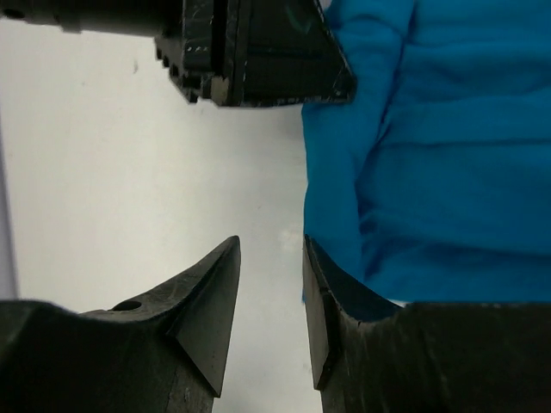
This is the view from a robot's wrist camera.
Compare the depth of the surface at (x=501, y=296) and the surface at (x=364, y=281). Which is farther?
The surface at (x=364, y=281) is further.

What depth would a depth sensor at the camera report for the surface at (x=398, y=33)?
Around 17.2 cm.

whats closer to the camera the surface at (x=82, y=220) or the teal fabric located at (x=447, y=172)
The teal fabric located at (x=447, y=172), it seems.

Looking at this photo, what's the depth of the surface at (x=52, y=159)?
Its depth is about 34.9 cm.

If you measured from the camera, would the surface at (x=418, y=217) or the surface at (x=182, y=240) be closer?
The surface at (x=418, y=217), I think.

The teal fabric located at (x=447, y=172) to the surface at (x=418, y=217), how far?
It's about 3.0 cm.

